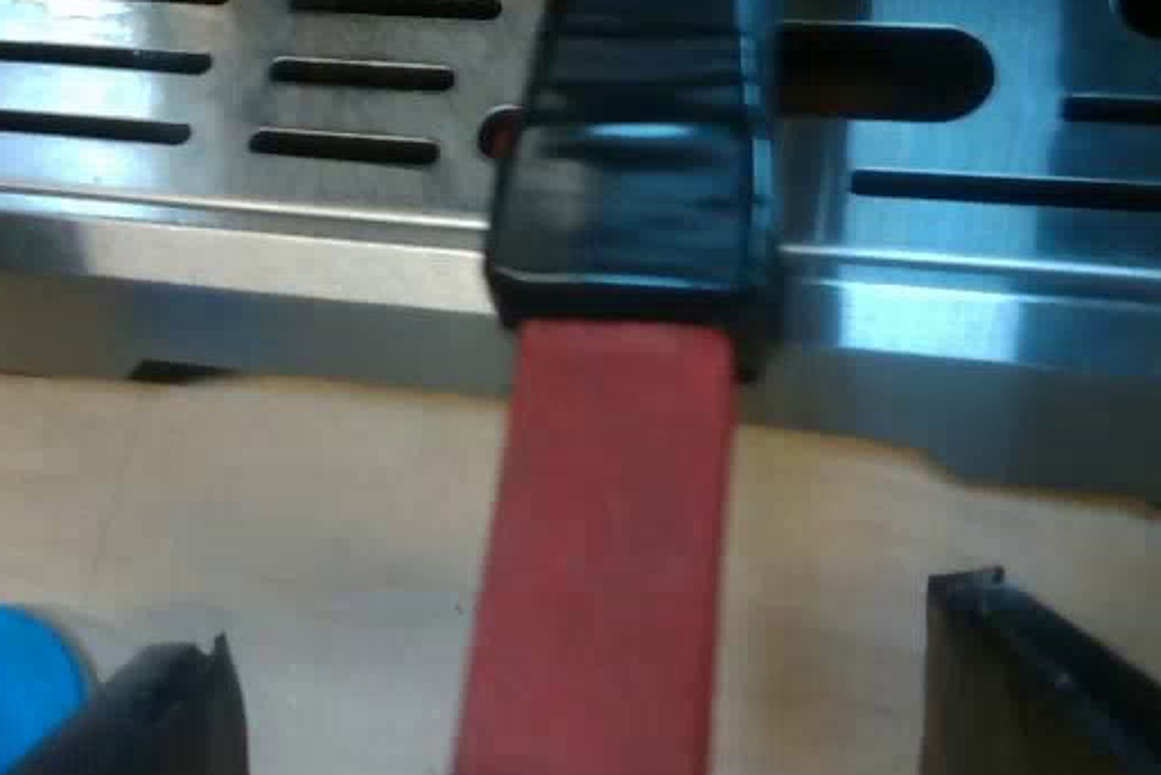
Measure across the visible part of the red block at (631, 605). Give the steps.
True span ≈ 2.0 cm
Endpoints: (485, 592), (716, 613)
Apparent span = sqrt((716 - 485)^2 + (613 - 592)^2) = 232 px
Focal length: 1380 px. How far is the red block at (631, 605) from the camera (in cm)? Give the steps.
Distance from the camera = focal length * true span / apparent span = 1380 * 2.0 / 232 = 11.9 cm
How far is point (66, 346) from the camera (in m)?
0.283
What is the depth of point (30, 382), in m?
0.316
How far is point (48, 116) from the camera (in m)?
0.270
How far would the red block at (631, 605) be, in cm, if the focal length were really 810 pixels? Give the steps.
Distance from the camera = focal length * true span / apparent span = 810 * 2.0 / 232 = 7.0 cm
